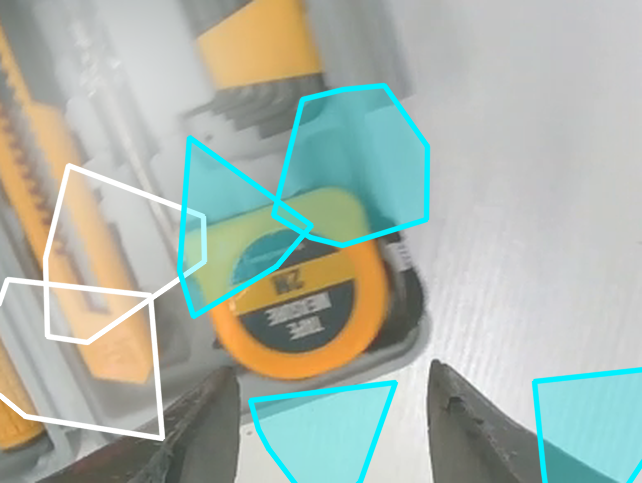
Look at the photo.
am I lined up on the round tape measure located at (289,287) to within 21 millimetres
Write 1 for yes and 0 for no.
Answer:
0
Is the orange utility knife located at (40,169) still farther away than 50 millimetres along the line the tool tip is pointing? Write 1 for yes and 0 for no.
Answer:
1
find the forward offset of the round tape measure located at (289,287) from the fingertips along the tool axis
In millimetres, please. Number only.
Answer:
52
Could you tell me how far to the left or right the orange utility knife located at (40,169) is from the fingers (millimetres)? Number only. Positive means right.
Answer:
-93
